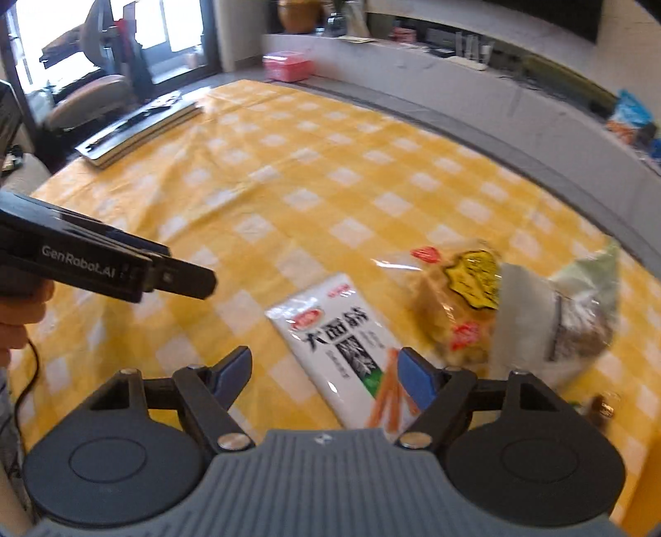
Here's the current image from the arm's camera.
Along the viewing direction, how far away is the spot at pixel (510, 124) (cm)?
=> ~113.7 cm
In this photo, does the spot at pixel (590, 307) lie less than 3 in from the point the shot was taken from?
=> no
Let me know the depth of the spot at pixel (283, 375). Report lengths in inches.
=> ~7.1 in
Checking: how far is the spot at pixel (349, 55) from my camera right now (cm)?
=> ~154.4 cm
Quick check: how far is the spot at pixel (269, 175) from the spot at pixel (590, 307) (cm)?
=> ~30.2 cm
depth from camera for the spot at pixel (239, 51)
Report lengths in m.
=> ~2.018 m
